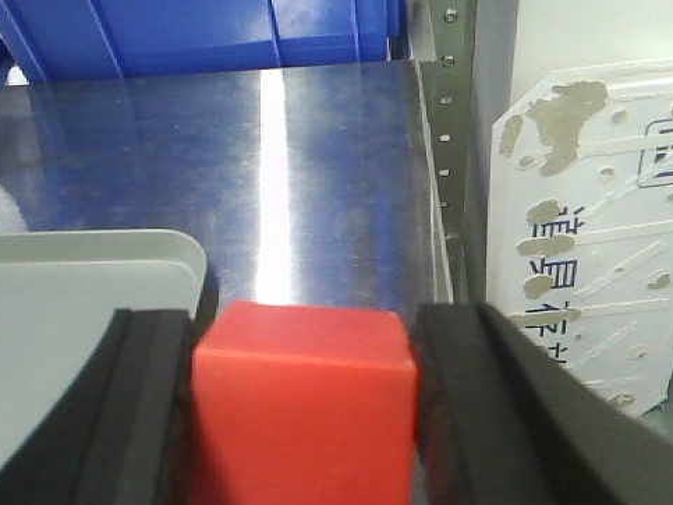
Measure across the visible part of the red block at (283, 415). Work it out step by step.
Physical size ≈ 3.2 cm
Edge pixels: (195, 412), (412, 420)
Size in pixels = √((412 − 195)² + (420 − 412)²) = 217 px
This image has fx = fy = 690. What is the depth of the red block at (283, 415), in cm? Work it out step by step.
Depth = focal length × physical size / size in pixels = 690 × 3.2 / 217 = 10.2 cm
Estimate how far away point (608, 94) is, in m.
0.786
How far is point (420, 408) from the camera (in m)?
0.104
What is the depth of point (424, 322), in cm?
10.9
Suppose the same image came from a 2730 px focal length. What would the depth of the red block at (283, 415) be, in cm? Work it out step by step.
Depth = focal length × physical size / size in pixels = 2730 × 3.2 / 217 = 40.3 cm
